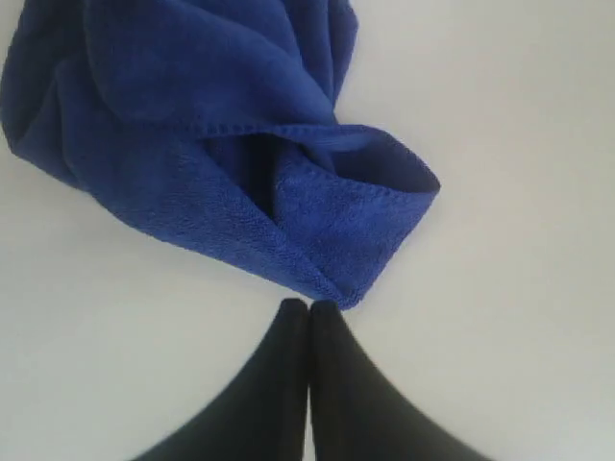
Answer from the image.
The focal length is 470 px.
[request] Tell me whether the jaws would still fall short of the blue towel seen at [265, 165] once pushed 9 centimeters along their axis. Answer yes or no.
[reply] yes
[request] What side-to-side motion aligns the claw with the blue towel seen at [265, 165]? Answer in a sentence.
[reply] The left/right displacement of the blue towel seen at [265, 165] relative to the tool tip is 1.8 centimeters left.
